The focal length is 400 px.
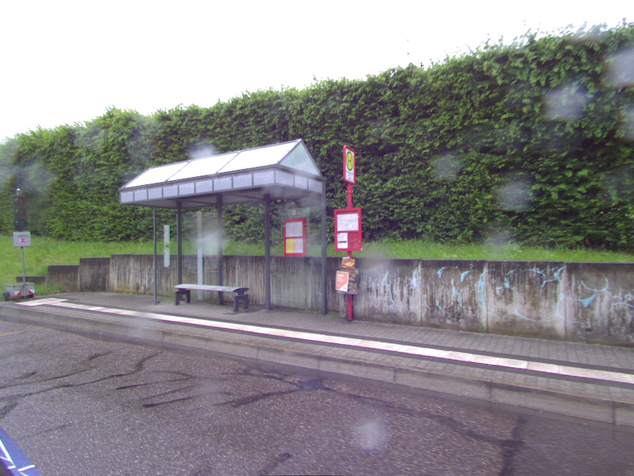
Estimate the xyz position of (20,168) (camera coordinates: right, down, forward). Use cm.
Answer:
(-1204, -273, 1578)

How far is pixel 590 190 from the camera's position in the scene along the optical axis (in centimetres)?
730

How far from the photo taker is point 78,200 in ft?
47.7

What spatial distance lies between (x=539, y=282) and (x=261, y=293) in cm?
538

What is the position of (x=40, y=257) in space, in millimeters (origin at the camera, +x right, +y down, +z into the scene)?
(-9414, 653, 13237)

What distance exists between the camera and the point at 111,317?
518 inches

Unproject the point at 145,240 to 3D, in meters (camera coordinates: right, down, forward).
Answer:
(-5.85, 0.10, 13.31)

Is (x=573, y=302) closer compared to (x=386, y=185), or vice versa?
(x=573, y=302)

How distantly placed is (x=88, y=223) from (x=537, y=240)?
14299mm

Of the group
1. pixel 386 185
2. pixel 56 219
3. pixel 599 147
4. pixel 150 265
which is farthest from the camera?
pixel 56 219

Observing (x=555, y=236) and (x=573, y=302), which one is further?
(x=555, y=236)

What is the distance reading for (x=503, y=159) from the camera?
305 inches

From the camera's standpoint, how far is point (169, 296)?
1026 cm

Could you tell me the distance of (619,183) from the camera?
693 cm

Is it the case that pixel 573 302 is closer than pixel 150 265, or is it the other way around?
pixel 573 302

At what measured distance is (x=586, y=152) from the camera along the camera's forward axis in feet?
24.2

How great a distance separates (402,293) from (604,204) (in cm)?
394

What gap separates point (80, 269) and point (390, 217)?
9.21 m

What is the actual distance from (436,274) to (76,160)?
44.1 ft

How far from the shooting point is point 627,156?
6856mm

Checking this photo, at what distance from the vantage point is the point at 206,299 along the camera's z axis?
9.53 meters

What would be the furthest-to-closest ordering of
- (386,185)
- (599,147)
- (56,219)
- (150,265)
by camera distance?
(56,219) → (150,265) → (386,185) → (599,147)

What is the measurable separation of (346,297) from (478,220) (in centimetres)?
327
